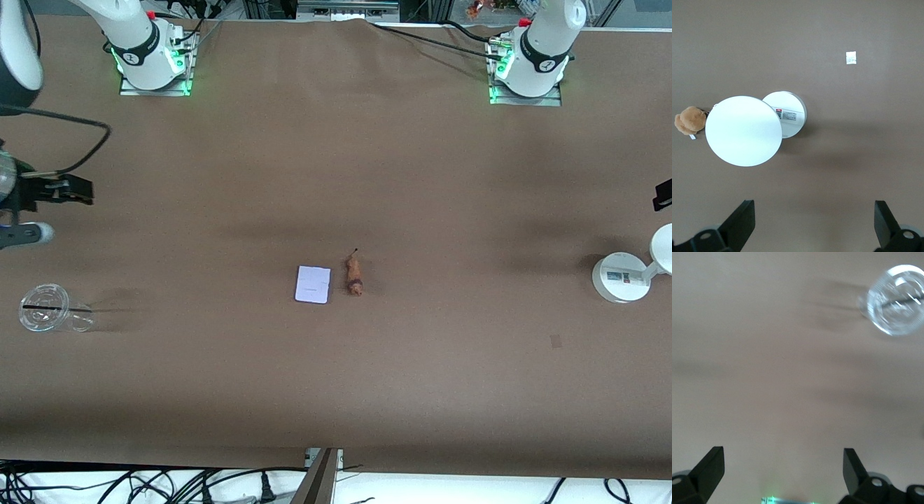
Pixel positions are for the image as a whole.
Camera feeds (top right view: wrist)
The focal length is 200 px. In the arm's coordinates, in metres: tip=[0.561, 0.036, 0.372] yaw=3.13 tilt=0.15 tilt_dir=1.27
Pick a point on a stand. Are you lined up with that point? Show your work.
Stand: at (744, 130)
Where the gripper would land: (829, 119)
Error right in the image ≈ -0.128 m
Error up in the image ≈ 0.025 m (measured parallel to the ground, though from here the point appears below the landing spot)
Image right, in the arm's axes = (cos(yaw), sin(yaw)) = (cos(3.13), sin(3.13)) = (-1.000, 0.012)
Image up, in the arm's axes = (-sin(yaw), cos(yaw)) = (-0.012, -1.000)
Move = error right × image right + error up × image up = -0.128 × (-1.000, 0.012) + 0.025 × (-0.012, -1.000) = (0.128, -0.027) m
New position = tip + move = (0.561, 0.036) + (0.128, -0.027) = (0.689, 0.009) m
Length of the move = √(0.128² + (-0.027)²) = 0.131 m
Lined up (within 0.02 m)? 0.131 ≥ 0.02, so no
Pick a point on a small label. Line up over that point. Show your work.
Small label: at (851, 58)
Where the gripper would land: (829, 119)
Error right in the image ≈ 0.054 m
Error up in the image ≈ 0.152 m
Image right, in the arm's axes = (cos(yaw), sin(yaw)) = (cos(3.13), sin(3.13)) = (-1.000, 0.012)
Image up, in the arm's axes = (-sin(yaw), cos(yaw)) = (-0.012, -1.000)
Move = error right × image right + error up × image up = 0.054 × (-1.000, 0.012) + 0.152 × (-0.012, -1.000) = (-0.056, -0.151) m
New position = tip + move = (0.561, 0.036) + (-0.056, -0.151) = (0.505, -0.115) m
Length of the move = √((-0.056)² + (-0.151)²) = 0.161 m
Already lined up (within 0.02 m)? 0.161 ≥ 0.02, so no
